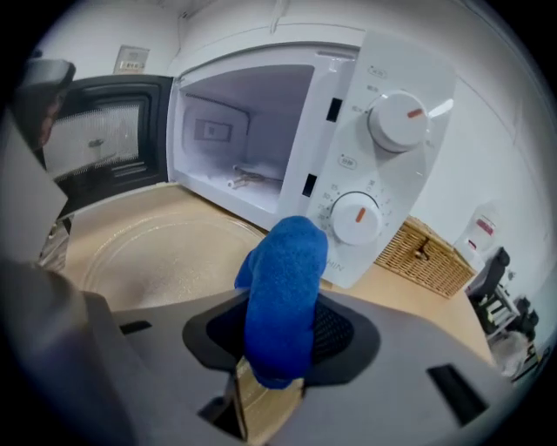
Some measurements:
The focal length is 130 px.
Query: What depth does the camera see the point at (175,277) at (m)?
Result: Approximately 0.119 m.
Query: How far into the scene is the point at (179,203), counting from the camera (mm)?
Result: Around 224 mm.
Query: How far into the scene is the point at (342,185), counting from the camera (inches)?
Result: It's about 3.8 in away.
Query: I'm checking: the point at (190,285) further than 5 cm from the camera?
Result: Yes
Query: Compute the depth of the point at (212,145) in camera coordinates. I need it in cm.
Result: Around 33.1 cm.
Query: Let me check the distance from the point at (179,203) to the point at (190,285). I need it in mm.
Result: Estimated: 181 mm.
